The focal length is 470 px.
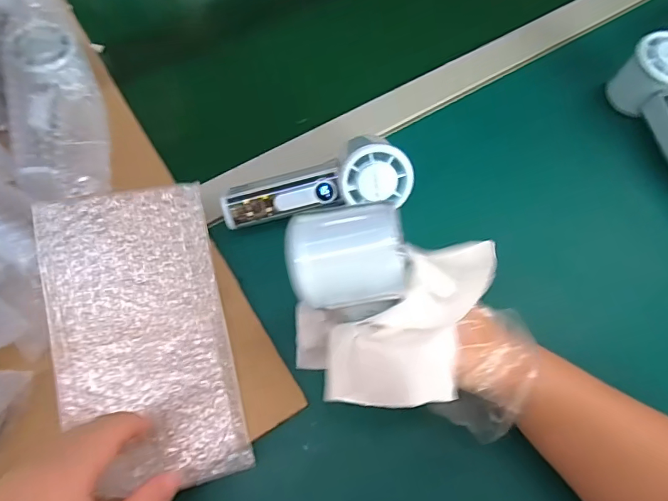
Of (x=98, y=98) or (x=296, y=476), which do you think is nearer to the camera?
(x=296, y=476)

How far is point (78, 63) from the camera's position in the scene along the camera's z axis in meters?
0.416

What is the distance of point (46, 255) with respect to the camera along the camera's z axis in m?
0.329

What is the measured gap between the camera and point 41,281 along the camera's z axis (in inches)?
12.82

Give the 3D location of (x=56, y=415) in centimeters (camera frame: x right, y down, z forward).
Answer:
(-18.7, 11.1, 31.1)

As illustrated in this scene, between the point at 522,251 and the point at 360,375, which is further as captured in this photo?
the point at 522,251

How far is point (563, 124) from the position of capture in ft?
1.687

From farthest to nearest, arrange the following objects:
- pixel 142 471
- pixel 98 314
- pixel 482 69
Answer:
pixel 482 69
pixel 98 314
pixel 142 471

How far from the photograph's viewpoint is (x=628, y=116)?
0.466m

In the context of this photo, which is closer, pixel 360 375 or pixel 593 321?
pixel 360 375

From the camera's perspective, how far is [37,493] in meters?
0.215

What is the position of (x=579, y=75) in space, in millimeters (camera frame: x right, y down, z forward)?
(256, -182, 500)

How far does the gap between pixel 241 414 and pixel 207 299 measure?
0.088 m

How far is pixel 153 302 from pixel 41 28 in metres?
0.270

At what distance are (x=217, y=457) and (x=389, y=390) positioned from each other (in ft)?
0.441

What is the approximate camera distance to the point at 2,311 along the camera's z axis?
339 mm

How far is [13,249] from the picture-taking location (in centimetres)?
33.6

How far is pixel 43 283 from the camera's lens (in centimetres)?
32.5

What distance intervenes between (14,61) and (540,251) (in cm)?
55.9

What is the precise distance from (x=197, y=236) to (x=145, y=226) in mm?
39

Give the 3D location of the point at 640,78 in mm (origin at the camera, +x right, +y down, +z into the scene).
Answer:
(282, -158, 442)

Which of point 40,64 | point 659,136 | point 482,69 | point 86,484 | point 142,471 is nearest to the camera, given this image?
point 86,484

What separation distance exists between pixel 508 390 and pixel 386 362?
0.262 ft
